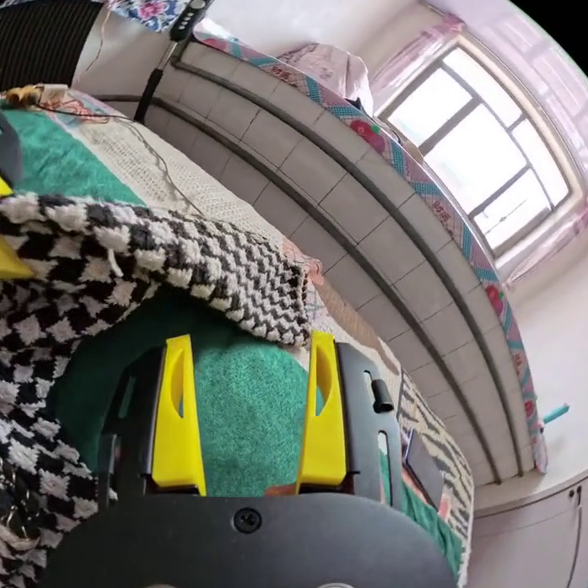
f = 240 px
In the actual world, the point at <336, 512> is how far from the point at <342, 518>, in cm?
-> 0.2 cm
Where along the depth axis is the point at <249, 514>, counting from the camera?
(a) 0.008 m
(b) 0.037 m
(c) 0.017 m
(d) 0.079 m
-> (b)
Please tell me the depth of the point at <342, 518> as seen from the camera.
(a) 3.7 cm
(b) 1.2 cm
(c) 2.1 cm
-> (a)
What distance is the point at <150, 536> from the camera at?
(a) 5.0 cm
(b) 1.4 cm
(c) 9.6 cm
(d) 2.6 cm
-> (d)
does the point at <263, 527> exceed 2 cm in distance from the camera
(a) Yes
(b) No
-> (a)
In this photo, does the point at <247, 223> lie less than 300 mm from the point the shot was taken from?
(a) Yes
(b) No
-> (b)
